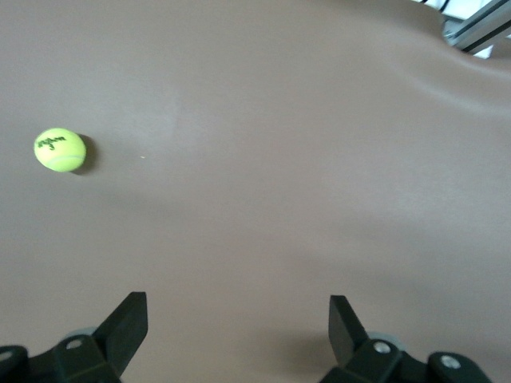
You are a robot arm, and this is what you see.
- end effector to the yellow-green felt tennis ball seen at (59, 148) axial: 0.31 m
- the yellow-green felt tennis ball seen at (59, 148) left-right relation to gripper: left
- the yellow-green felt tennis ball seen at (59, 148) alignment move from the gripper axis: 0.29 m to the left, 0.11 m up
